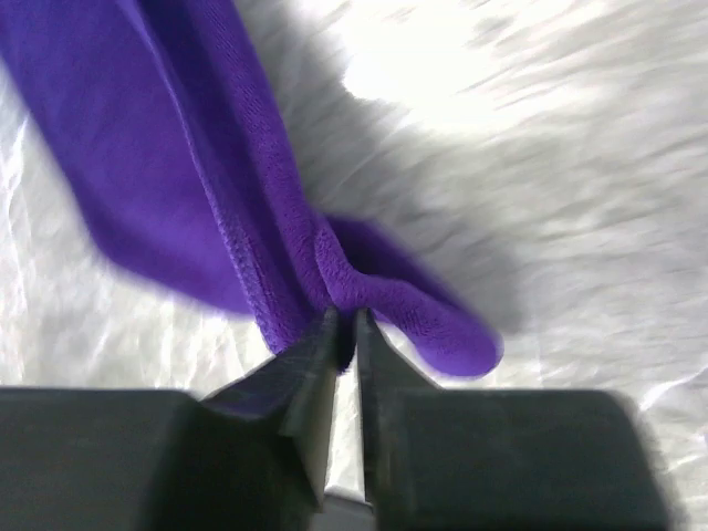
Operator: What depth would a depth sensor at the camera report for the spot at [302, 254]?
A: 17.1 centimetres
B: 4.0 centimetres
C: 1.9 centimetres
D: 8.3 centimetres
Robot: A: 17.1 centimetres
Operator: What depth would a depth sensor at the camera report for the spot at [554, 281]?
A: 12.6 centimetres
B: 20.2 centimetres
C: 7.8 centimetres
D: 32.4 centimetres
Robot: B: 20.2 centimetres
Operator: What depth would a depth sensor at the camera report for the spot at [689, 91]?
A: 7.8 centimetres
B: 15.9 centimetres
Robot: B: 15.9 centimetres
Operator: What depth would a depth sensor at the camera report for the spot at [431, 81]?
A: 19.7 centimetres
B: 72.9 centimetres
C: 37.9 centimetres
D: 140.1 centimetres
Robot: A: 19.7 centimetres
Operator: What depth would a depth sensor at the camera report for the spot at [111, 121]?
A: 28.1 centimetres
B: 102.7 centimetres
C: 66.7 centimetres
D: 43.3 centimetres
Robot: A: 28.1 centimetres
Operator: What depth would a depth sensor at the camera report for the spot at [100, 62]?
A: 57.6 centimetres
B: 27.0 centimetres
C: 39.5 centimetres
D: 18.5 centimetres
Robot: B: 27.0 centimetres
